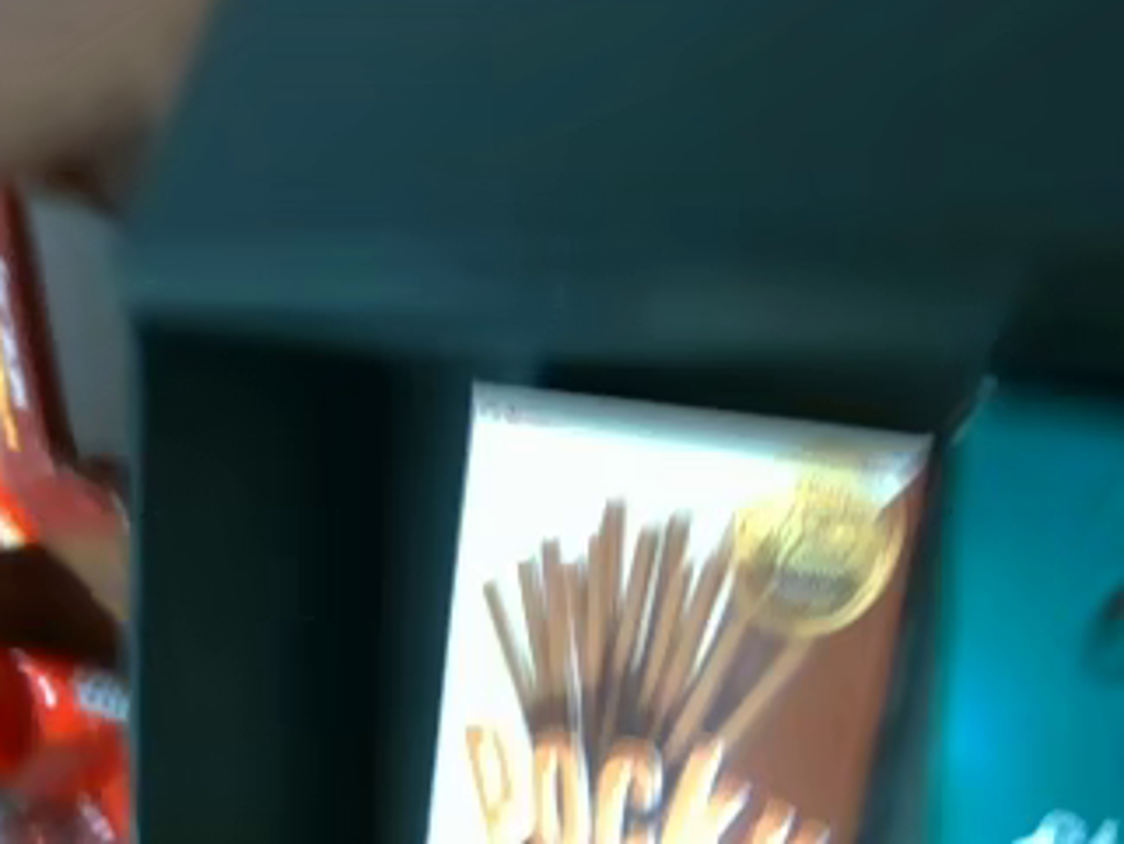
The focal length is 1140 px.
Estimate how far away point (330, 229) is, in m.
0.152
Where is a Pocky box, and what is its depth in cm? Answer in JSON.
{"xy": [684, 537], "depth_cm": 18.5}
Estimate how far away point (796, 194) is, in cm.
12.9
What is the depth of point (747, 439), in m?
0.180
